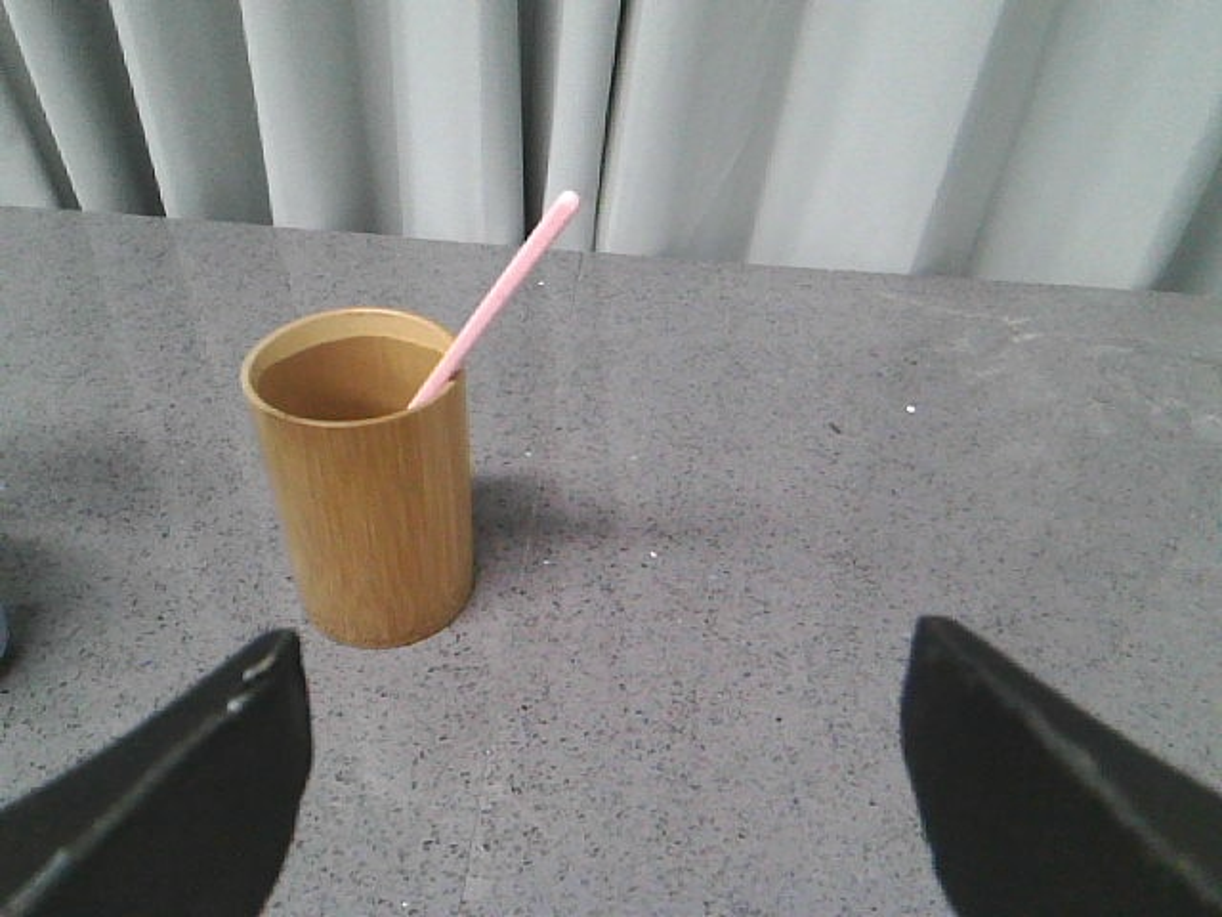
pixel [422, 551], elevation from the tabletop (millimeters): 58
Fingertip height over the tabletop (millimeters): 246
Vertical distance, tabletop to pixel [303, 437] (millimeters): 124
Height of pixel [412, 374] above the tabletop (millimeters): 105
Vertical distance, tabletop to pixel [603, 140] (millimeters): 80
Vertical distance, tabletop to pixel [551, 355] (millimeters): 0
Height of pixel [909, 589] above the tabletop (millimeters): 0
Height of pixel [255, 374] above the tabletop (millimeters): 126
